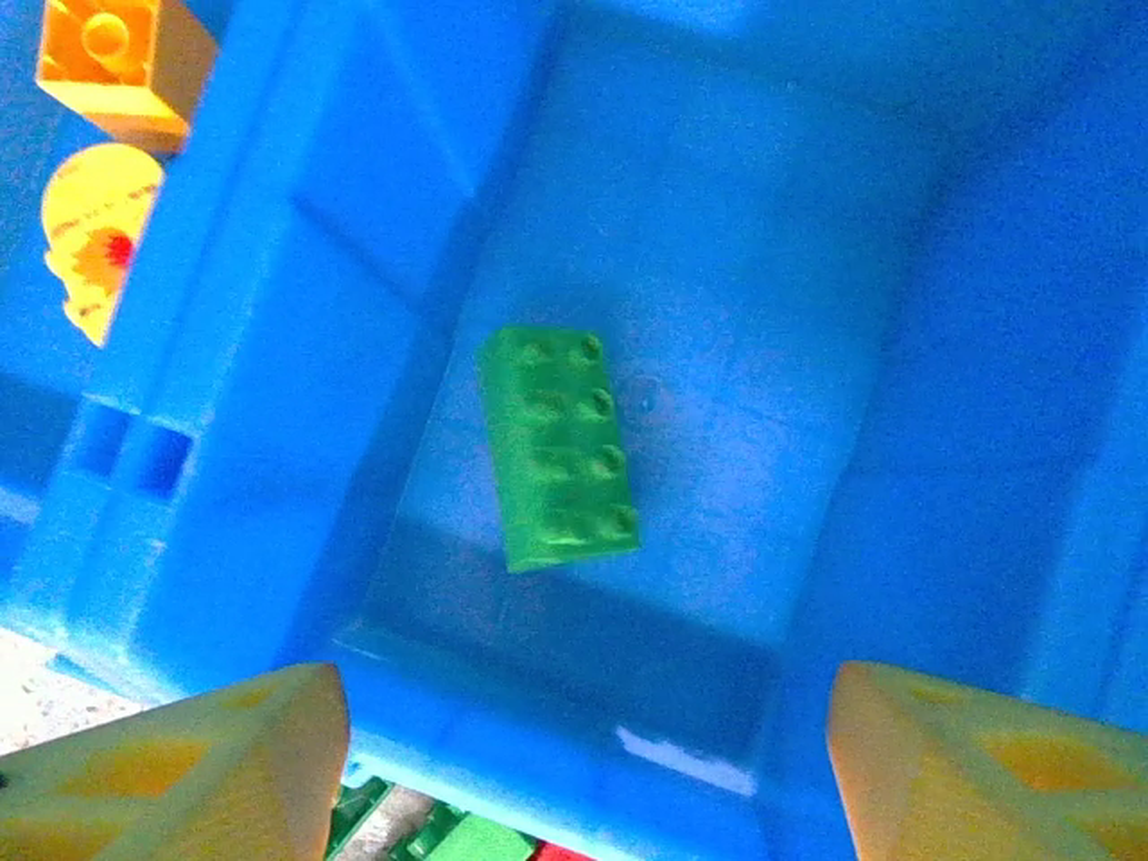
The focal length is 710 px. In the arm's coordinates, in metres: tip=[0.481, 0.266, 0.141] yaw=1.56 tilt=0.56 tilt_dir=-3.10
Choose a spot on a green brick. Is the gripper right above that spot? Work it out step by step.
Green brick: at (560, 451)
Spot straight below the gripper: (600, 593)
Error right in the image ~ -0.009 m
Error up in the image ~ 0.042 m
Image right, in the arm's axes = (cos(yaw), sin(yaw)) = (cos(1.56), sin(1.56)) = (0.011, 1.000)
Image up, in the arm's axes = (-sin(yaw), cos(yaw)) = (-1.000, 0.011)
Move = error right * image right + error up * image up = -0.009 * (0.011, 1.000) + 0.042 * (-1.000, 0.011) = (-0.042, -0.009) m
New position = tip + move = (0.481, 0.266) + (-0.042, -0.009) = (0.439, 0.257) m
Distance to move = sqrt((-0.042)**2 + (-0.009)**2) = 0.043 m
Lined up (within 0.02 m)? 0.043 >= 0.02, so no
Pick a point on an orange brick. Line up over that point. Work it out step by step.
Orange brick: at (108, 61)
Spot straight below the gripper: (600, 593)
Error right in the image ~ -0.130 m
Error up in the image ~ 0.148 m
Image right, in the arm's axes = (cos(yaw), sin(yaw)) = (cos(1.56), sin(1.56)) = (0.011, 1.000)
Image up, in the arm's axes = (-sin(yaw), cos(yaw)) = (-1.000, 0.011)
Move = error right * image right + error up * image up = -0.130 * (0.011, 1.000) + 0.148 * (-1.000, 0.011) = (-0.149, -0.128) m
New position = tip + move = (0.481, 0.266) + (-0.149, -0.128) = (0.332, 0.138) m
Distance to move = sqrt((-0.149)**2 + (-0.128)**2) = 0.196 m
Lined up already (within 0.02 m)? 0.196 >= 0.02, so no
